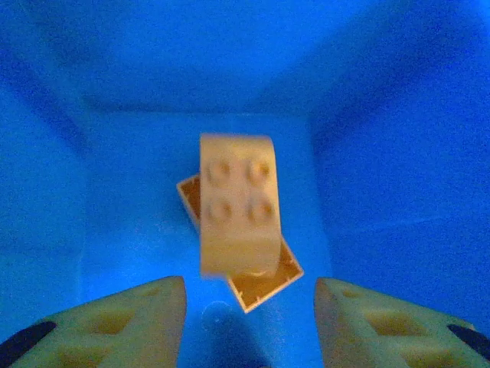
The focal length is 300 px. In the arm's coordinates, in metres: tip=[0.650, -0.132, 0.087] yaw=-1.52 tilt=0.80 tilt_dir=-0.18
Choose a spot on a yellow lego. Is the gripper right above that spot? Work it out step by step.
Yellow lego: pixel (240, 220)
Going straight down, the gripper lands at: (221, 286)
Error right in the picture ≈ -0.003 m
Error up in the picture ≈ 0.023 m
Picture right, in the arm's axes = (cos(yaw), sin(yaw)) = (cos(-1.52), sin(-1.52)) = (0.051, -0.999)
Picture up, in the arm's axes = (-sin(yaw), cos(yaw)) = (0.999, 0.051)
Move = error right × picture right + error up × picture up = -0.003 × (0.051, -0.999) + 0.023 × (0.999, 0.051) = (0.023, 0.004) m
Target = tip + move = (0.650, -0.132) + (0.023, 0.004) = (0.673, -0.128) m
Length of the move = √(0.023² + 0.004²) = 0.023 m
Lined up (within 0.02 m)? 0.023 ≥ 0.02, so no
